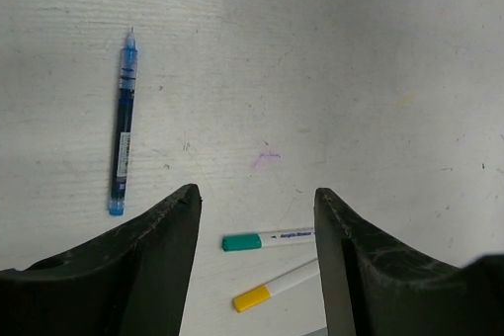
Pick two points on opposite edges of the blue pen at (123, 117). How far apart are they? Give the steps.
Real size: about 12.2 cm
Edge pixels: (115, 215), (132, 28)
Size in the image = sqrt((132 - 115)^2 + (215 - 28)^2) = 188 px
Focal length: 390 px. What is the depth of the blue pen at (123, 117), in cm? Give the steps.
Depth = focal length * real size / size in the image = 390 * 12.2 / 188 = 25.3 cm
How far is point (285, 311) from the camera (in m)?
0.367
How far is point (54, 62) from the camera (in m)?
0.227
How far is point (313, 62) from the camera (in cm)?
31.7
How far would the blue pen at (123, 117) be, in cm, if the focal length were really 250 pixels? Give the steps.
Depth = focal length * real size / size in the image = 250 * 12.2 / 188 = 16.2 cm
